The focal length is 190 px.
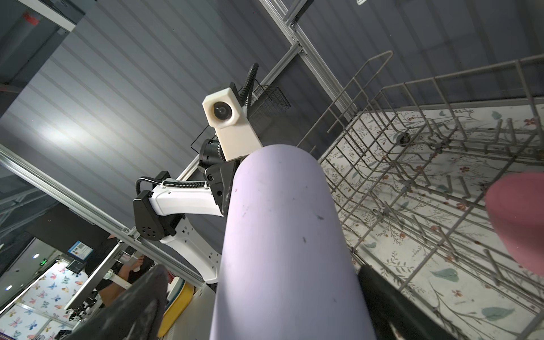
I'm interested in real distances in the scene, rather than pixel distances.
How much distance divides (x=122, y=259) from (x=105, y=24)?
0.928m

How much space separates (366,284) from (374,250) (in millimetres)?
400

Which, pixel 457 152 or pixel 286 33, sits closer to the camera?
pixel 457 152

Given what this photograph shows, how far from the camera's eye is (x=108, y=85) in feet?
2.218

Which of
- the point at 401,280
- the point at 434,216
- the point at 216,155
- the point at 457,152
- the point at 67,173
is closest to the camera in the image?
the point at 216,155

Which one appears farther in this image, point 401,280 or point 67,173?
point 67,173

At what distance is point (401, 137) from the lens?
1.669ft

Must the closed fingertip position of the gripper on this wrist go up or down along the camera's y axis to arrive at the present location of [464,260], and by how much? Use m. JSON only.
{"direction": "down", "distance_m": 0.085}

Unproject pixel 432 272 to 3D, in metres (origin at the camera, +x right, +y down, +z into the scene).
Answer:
(0.286, 0.169, 0.320)

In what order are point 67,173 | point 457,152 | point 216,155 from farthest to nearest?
1. point 67,173
2. point 457,152
3. point 216,155

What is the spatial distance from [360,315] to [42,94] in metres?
1.000

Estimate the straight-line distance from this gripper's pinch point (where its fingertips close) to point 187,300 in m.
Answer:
0.972

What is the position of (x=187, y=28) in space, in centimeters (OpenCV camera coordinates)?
(-27.1, -47.0, 69.6)

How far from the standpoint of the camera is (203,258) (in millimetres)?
495

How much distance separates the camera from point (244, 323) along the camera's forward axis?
66 mm

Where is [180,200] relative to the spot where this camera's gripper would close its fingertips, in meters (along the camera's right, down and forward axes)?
(-0.160, 0.015, 0.283)

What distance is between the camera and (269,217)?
91mm

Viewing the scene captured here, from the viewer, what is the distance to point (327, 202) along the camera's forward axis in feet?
0.345

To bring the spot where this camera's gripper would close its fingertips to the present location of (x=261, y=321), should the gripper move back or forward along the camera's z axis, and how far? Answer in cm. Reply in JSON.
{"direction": "back", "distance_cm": 3.0}

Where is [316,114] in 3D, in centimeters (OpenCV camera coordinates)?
(24.8, -21.9, 87.7)

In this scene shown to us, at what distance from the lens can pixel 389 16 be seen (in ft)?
1.577

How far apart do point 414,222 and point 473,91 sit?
0.360 metres

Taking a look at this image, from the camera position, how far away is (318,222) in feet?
0.299

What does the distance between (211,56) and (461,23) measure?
2.308ft

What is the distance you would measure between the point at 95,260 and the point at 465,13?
1399 millimetres

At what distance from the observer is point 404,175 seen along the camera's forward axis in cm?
47.5

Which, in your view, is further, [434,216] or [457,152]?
[457,152]
